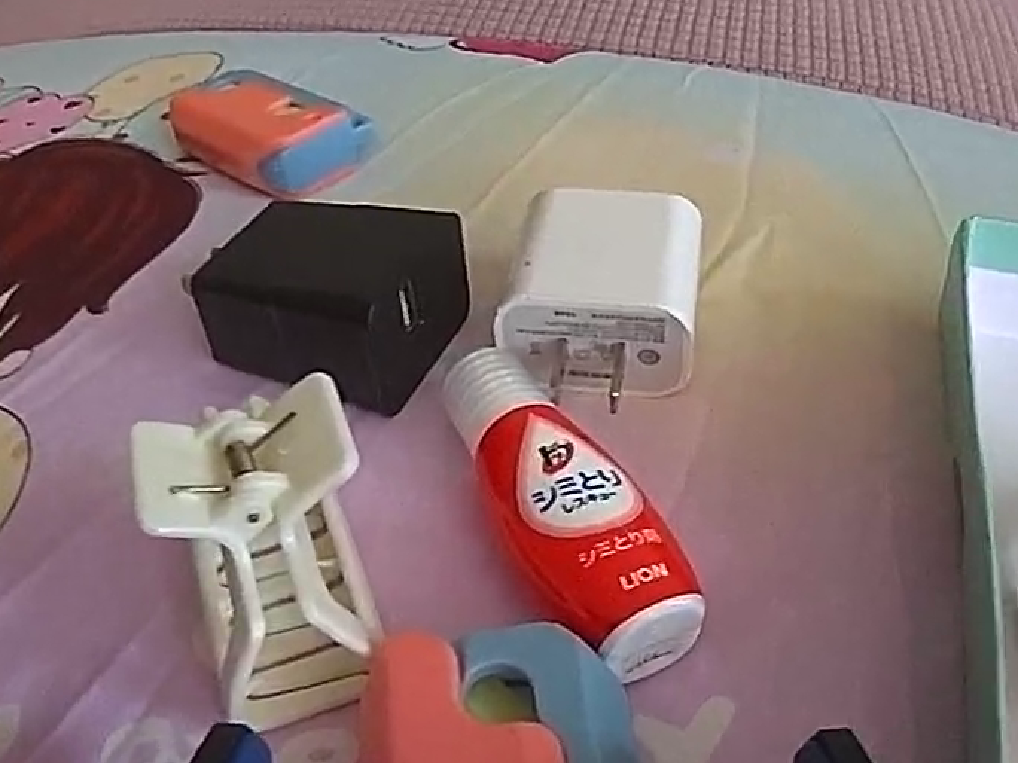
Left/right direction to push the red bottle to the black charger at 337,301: left.
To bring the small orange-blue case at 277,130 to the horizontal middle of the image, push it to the right.
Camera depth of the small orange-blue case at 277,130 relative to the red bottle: farther.
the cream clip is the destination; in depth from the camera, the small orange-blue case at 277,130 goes closer
